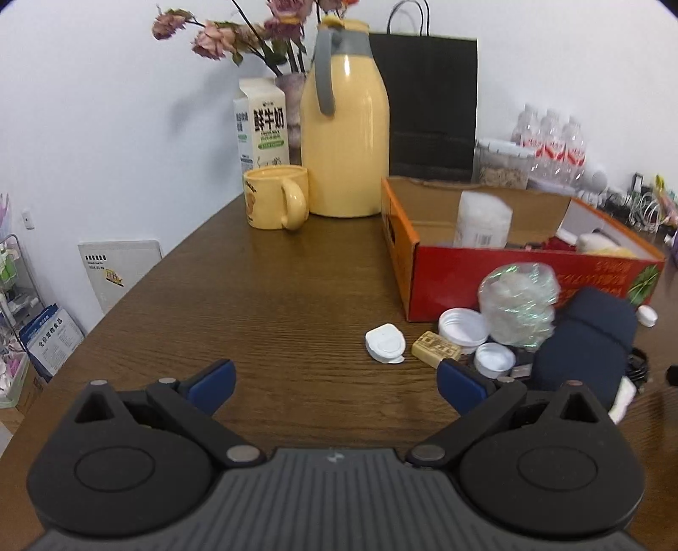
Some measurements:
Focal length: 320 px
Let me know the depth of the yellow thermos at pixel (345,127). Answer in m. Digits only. 0.405
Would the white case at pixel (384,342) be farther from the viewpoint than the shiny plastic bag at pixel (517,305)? yep
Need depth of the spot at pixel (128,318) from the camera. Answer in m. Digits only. 0.266
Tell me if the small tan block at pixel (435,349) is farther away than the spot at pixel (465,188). nope
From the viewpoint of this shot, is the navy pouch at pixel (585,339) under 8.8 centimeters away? nope
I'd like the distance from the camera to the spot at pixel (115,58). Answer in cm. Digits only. 54.9
